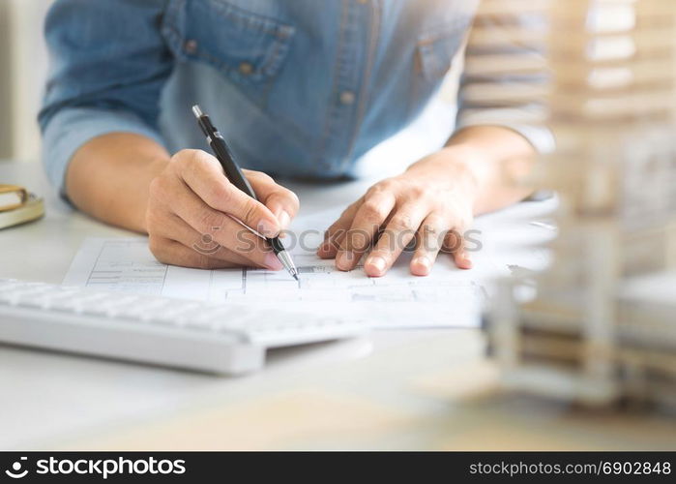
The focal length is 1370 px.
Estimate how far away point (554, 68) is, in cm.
75.5
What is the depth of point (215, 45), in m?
1.463
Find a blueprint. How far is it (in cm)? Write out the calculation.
Location: (311, 284)
Edge pixels: (68, 272), (536, 264)
Size in the image = √((536 - 68)² + (272 - 264)²) = 468 px
Physical size ≈ 36.0 cm
Distance = focal length · physical size / size in the image = 1370 · 36.0 / 468 = 105.4 cm
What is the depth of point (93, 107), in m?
1.464
